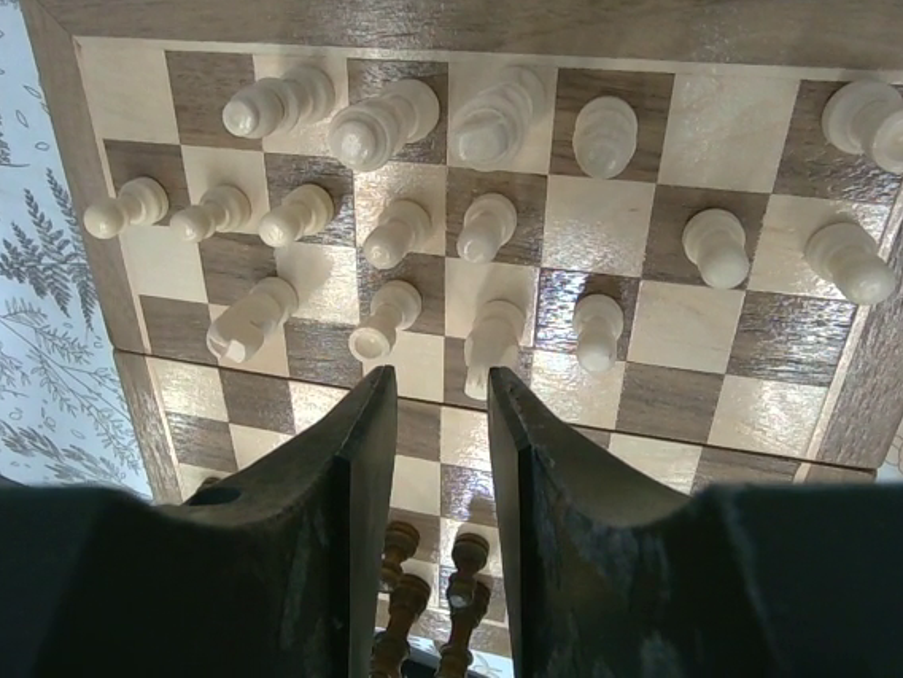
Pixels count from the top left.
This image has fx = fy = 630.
For a loop over y counting down from height-1 in top-left-origin pixel coordinates, which is reached first, the pale pawn seen at (x=140, y=204) or the dark brown pawn seen at (x=401, y=535)?
the dark brown pawn
Is the pale pawn seen at (x=140, y=204) the wrong answer to 'which is more to the right in this image, the pale pawn seen at (x=140, y=204) or the dark brown pawn seen at (x=401, y=535)?'
yes
Cropping slivers off the image's lower edge, which object is lost sooner, the dark brown pawn seen at (x=401, y=535) or the pale pawn seen at (x=140, y=204)?
the dark brown pawn
If the arm on the image's right takes whichever of the two is further right, which does it take, the dark brown pawn seen at (x=401, y=535) or the pale pawn seen at (x=140, y=204)?
the dark brown pawn
